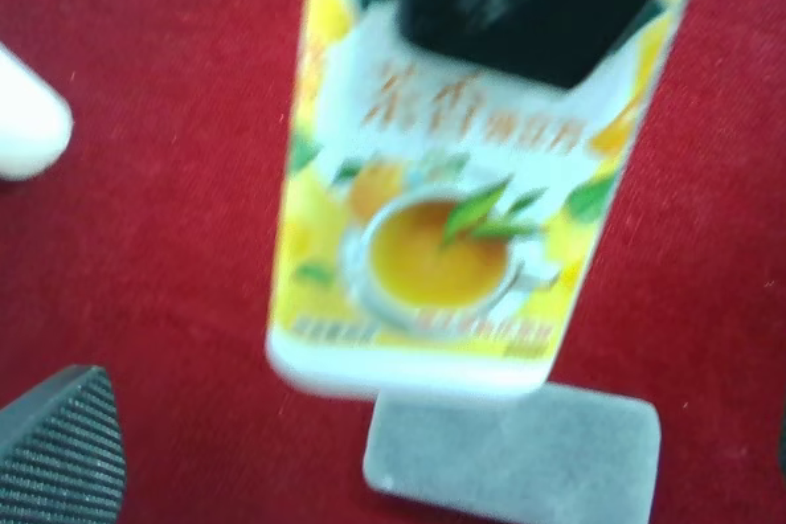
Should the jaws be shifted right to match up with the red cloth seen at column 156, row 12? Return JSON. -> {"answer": false}
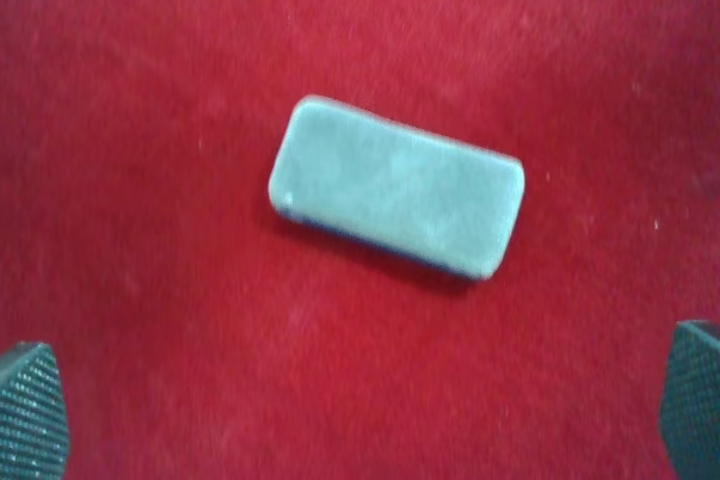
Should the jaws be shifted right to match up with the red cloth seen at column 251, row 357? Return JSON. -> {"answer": false}
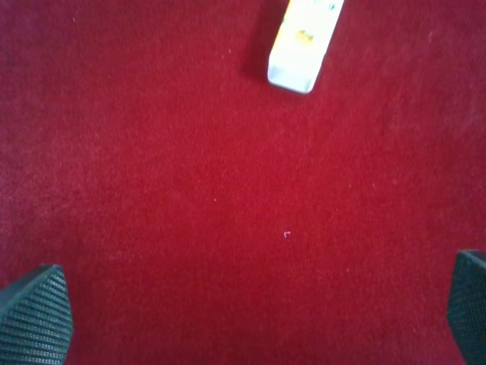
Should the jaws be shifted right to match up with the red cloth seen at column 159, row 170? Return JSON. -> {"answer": false}
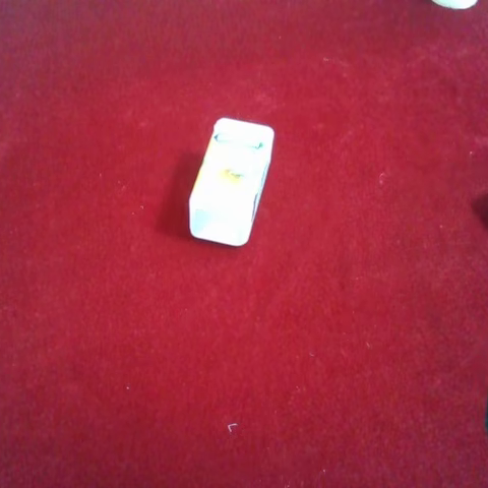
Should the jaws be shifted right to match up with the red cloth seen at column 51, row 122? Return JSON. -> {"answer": false}
